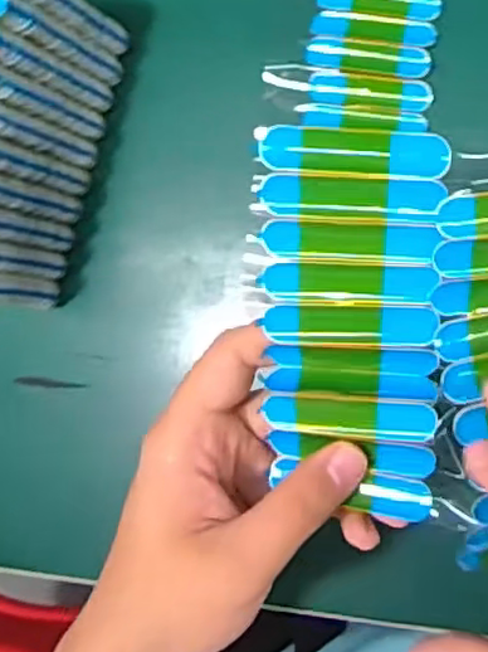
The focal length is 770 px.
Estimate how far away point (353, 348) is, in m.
0.268
